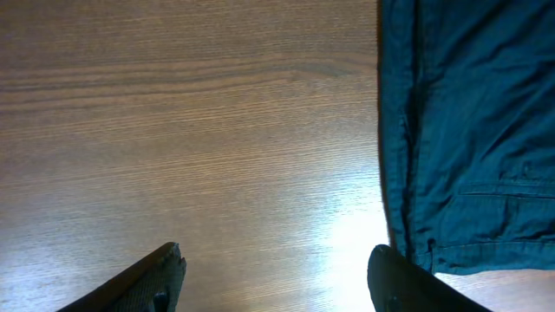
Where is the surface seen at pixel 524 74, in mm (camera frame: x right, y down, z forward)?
(257, -83, 288)

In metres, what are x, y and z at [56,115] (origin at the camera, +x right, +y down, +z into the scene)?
(-0.208, -0.038, 0.265)

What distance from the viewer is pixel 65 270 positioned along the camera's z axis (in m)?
0.298

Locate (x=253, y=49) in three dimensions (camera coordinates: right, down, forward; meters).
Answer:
(-0.021, -0.102, 0.270)

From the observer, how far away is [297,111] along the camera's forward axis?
0.942 feet

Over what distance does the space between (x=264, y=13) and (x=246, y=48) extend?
3.7 cm

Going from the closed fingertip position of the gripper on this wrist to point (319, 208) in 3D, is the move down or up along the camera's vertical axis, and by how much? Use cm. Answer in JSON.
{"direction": "down", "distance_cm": 2.4}

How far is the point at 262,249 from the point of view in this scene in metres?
0.316

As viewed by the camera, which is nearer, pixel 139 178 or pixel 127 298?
pixel 127 298

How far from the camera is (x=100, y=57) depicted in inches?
10.17

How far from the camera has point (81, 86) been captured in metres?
0.262

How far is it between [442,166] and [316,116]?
14.5 centimetres

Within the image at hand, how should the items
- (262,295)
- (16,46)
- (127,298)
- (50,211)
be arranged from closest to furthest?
(127,298)
(16,46)
(50,211)
(262,295)

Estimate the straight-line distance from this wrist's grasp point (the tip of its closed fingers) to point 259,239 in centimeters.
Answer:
22.7

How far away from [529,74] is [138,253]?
452 millimetres

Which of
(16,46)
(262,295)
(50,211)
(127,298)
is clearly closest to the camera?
(127,298)

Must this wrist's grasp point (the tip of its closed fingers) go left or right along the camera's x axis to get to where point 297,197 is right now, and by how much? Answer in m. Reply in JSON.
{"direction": "right", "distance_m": 0.025}

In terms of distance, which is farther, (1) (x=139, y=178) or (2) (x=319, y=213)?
(2) (x=319, y=213)

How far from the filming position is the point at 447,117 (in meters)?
0.285

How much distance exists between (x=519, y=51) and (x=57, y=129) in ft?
1.520

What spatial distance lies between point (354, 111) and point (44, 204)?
329 millimetres

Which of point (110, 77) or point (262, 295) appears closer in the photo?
point (110, 77)

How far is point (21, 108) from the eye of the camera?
26.1cm

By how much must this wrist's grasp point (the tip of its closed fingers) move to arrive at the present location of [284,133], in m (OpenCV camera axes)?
(0.010, -0.058, 0.196)

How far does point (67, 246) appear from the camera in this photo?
293mm

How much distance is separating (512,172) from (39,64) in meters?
0.490

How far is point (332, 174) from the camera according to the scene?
306 mm
